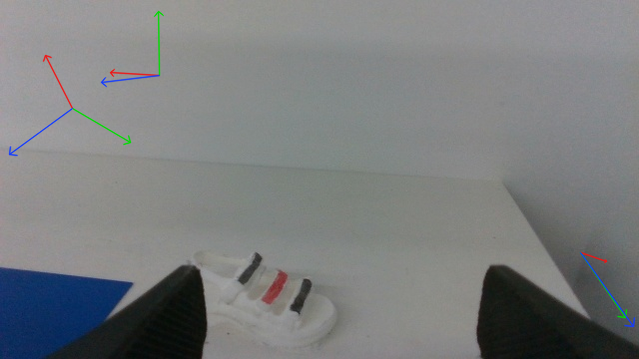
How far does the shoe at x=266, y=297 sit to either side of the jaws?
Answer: 0.046 m to the left
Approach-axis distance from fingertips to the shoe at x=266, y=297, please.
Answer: 0.191 m
